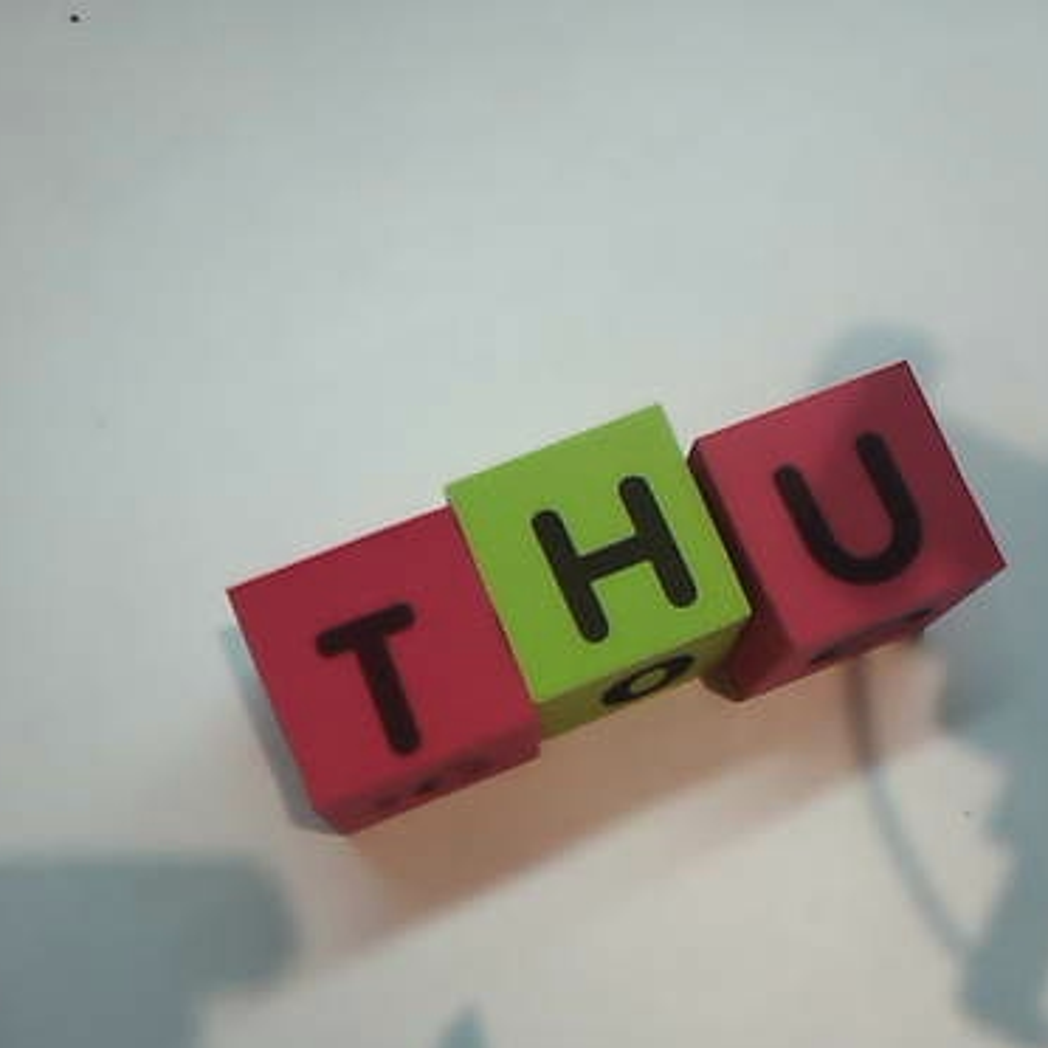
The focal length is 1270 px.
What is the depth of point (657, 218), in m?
0.341
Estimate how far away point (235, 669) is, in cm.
31.2
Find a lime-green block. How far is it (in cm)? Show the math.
Pixel: (607, 570)
Edges: (498, 611), (711, 522)
Size in pixels = sqrt((711 - 498)**2 + (611 - 522)**2) = 231 px
True size ~ 4.9 cm
Depth = focal length * true size / size in pixels = 1270 * 4.9 / 231 = 26.9 cm
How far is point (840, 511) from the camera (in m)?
0.271
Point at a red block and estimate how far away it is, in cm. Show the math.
Pixel: (376, 635)
Edges: (279, 714), (498, 627)
Size in pixels = sqrt((498 - 279)**2 + (714 - 627)**2) = 236 px
True size ~ 4.8 cm
Depth = focal length * true size / size in pixels = 1270 * 4.8 / 236 = 25.8 cm
